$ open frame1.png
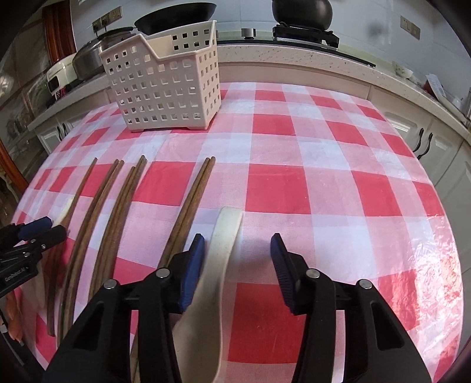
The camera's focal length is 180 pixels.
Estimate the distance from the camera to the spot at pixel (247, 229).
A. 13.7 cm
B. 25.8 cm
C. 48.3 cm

A.

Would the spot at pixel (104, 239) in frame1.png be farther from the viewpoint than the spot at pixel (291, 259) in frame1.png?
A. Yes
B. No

A.

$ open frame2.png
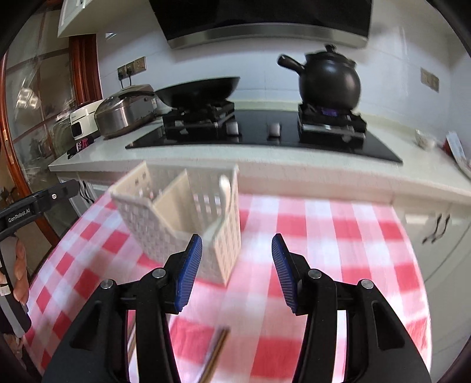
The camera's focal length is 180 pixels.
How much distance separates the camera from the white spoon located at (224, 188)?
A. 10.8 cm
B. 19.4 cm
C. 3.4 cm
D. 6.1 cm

B.

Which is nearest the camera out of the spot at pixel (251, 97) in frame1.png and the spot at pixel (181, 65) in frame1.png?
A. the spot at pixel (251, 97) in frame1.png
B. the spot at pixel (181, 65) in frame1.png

B.

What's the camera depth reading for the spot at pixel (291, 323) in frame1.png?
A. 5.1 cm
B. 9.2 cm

B.

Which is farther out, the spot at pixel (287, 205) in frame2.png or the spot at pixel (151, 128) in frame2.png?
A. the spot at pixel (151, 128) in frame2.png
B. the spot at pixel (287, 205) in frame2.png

A.

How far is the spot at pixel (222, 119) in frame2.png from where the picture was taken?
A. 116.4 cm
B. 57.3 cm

B.

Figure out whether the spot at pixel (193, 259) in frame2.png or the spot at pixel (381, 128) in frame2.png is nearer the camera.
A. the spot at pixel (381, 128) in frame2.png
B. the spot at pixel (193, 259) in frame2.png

B.

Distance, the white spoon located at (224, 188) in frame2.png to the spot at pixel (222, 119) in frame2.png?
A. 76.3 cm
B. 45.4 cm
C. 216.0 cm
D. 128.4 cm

B.

